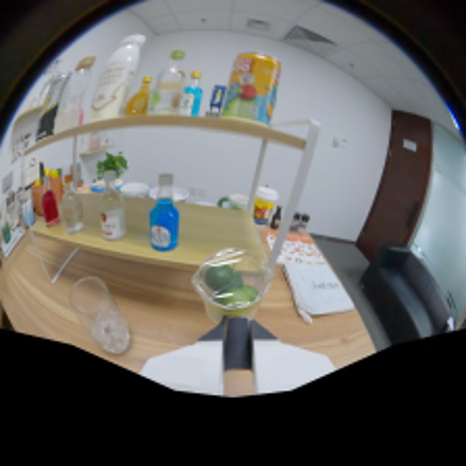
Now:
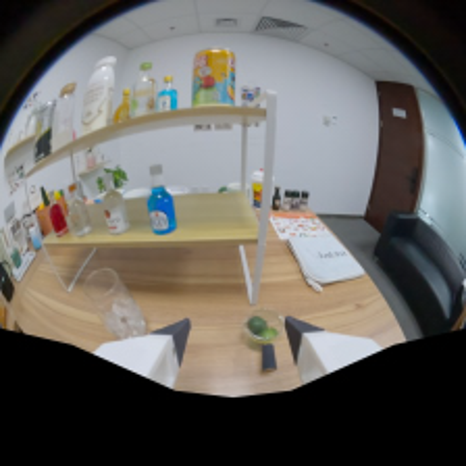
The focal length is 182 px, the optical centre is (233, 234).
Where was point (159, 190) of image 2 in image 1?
[165, 203]
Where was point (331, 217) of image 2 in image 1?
[323, 238]
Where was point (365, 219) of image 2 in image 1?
[356, 245]
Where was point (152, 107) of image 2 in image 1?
[176, 105]
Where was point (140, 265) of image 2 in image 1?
[129, 268]
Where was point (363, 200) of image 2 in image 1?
[357, 227]
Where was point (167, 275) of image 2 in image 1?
[156, 285]
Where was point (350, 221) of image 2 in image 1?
[341, 245]
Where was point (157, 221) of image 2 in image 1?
[157, 237]
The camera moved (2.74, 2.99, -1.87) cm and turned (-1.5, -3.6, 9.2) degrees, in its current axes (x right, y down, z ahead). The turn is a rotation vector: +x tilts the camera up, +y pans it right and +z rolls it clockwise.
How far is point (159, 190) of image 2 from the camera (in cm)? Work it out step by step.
Same point in image 1: (165, 203)
Lens distortion: too large to triangulate
Depth by eye ≈ 23.1 cm
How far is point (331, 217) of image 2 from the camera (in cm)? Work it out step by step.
Same point in image 1: (323, 238)
Lens distortion: too large to triangulate
Depth by eye ≈ 239.2 cm
